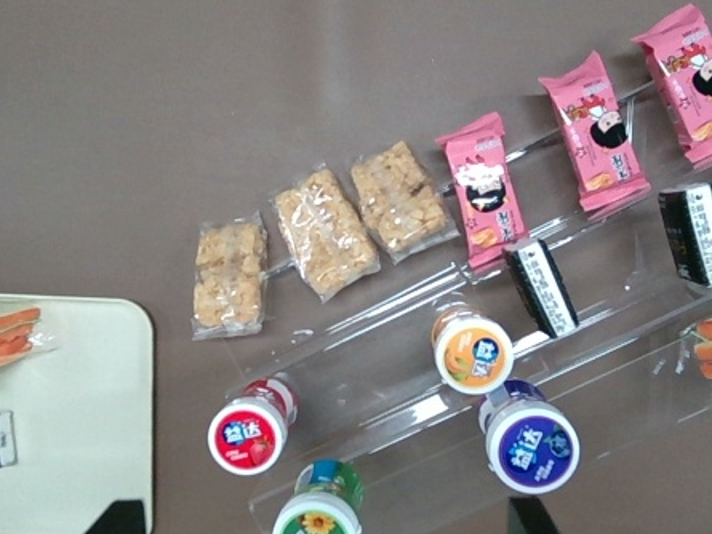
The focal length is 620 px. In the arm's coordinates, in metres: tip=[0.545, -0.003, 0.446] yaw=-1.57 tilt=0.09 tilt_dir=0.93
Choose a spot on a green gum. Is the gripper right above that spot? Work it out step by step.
Green gum: pixel (319, 533)
Where the gripper would land: (397, 311)
Offset right in the image: about -0.043 m
Offset up in the image: about -0.115 m
Image right, in the arm's axes = (cos(yaw), sin(yaw)) = (cos(-1.57), sin(-1.57)) = (0.001, -1.000)
Image up, in the arm's axes = (-sin(yaw), cos(yaw)) = (1.000, 0.001)
Move = offset right * image right + offset up * image up = -0.043 * (0.001, -1.000) + (-0.115) * (1.000, 0.001) = (-0.115, 0.043) m
Goal = tip + move = (0.545, -0.003) + (-0.115, 0.043) = (0.430, 0.040) m
Distance to move = sqrt((-0.115)^2 + 0.043^2) = 0.123 m
Lined up (within 0.02 m)? 0.123 >= 0.02, so no
